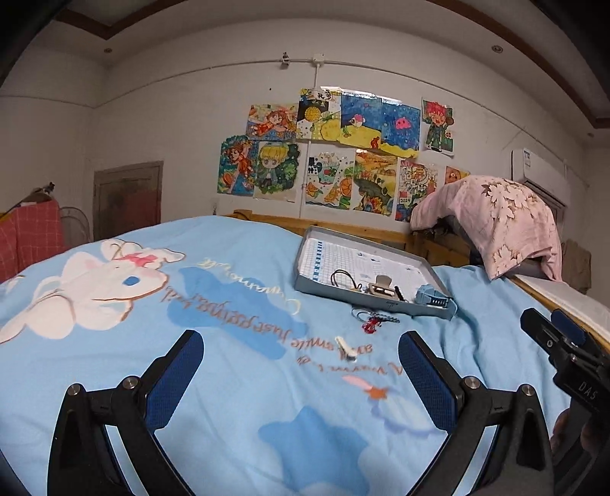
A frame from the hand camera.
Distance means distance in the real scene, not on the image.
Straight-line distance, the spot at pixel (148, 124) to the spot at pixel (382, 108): 65.6 inches.
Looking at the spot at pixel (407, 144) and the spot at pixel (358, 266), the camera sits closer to the spot at pixel (358, 266).
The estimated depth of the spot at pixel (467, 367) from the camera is 10.3 inches.
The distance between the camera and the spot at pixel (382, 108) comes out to 44.1 inches.
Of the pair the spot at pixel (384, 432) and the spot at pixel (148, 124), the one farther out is the spot at pixel (148, 124).
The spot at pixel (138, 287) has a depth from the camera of 9.8 inches.
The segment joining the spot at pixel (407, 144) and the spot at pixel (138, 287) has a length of 57.2 inches.
